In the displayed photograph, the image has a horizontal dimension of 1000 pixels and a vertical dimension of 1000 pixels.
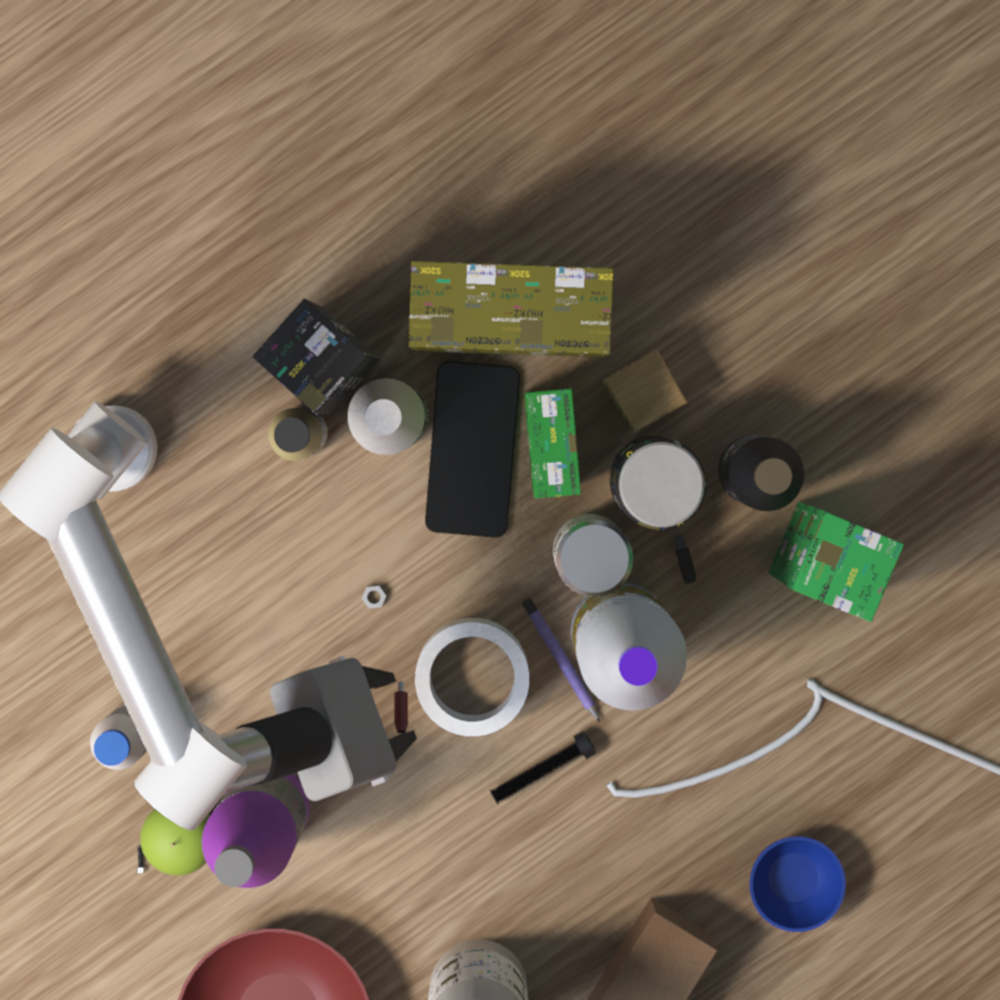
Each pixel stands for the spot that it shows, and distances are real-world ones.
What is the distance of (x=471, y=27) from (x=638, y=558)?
1.635 feet

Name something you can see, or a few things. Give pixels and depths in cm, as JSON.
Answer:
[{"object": "pen", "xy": [560, 657], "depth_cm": 232.7}, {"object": "box", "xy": [315, 357], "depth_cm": 211.7}]

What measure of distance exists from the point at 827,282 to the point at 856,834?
49.9 centimetres

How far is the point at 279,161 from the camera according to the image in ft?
7.606

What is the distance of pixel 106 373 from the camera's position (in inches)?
91.58

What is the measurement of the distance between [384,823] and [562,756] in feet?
0.570

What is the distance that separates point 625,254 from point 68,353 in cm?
50.8

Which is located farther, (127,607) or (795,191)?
(795,191)

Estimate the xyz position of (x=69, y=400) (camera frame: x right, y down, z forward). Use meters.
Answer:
(-0.387, -0.089, 2.327)

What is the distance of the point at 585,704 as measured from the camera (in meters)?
2.330

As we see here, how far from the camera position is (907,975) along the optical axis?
2.349 metres

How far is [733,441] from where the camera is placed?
7.632ft

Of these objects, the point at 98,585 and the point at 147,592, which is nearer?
the point at 98,585

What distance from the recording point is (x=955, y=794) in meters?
2.342

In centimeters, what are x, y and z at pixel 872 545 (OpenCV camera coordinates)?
(30.7, 3.8, 213.6)

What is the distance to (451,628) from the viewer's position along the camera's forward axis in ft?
7.505

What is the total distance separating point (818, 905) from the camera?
2332 mm
